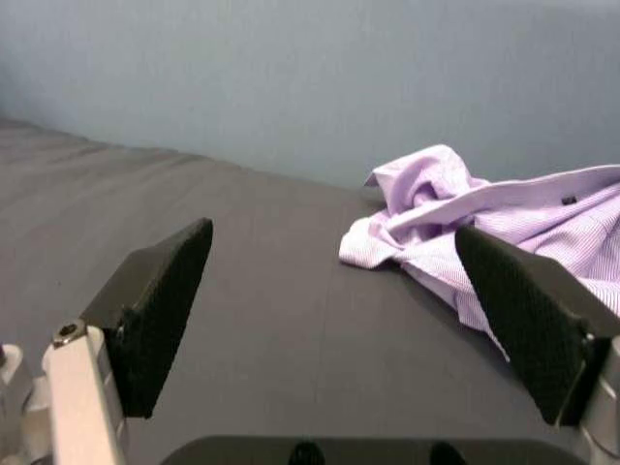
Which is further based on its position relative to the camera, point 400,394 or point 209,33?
point 209,33

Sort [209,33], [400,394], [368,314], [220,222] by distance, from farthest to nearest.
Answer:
1. [209,33]
2. [220,222]
3. [368,314]
4. [400,394]

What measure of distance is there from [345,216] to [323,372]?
0.296 meters

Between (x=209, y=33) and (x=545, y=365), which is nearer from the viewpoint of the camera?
(x=545, y=365)

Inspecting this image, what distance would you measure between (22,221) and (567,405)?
0.620m

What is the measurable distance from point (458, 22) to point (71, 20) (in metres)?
0.850

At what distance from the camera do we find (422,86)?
0.650 m

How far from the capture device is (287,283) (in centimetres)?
41.2

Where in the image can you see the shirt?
(483, 218)

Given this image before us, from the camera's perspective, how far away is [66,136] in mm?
765

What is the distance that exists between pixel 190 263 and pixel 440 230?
39.5cm

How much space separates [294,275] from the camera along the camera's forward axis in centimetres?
42.6

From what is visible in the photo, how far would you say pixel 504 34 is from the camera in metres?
0.597

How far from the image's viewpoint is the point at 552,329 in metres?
0.083

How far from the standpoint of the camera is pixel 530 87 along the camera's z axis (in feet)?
2.039

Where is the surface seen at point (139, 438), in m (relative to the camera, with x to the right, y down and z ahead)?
(-0.137, 0.125, 0.255)

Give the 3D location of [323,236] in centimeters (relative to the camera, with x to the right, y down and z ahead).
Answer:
(2.6, 0.3, 51.2)

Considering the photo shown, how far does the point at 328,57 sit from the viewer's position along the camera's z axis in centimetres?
66.0
